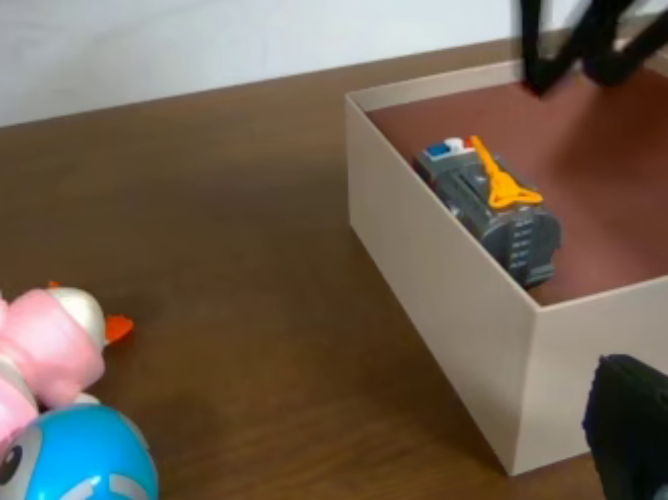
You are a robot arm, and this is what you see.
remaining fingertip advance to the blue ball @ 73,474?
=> Estimated 8.1 centimeters.
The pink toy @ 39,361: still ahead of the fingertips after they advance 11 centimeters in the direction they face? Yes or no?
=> Yes
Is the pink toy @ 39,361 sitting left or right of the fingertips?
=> Left, as far as I can tell.
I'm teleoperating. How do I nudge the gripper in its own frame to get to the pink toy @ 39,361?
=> It's 10.9 centimeters left, 14.1 centimeters down and 15.7 centimeters forward.
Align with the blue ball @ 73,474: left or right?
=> Left, that's it.
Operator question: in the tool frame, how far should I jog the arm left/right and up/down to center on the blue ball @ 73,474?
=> Move 6.9 centimeters left and 12.0 centimeters down.
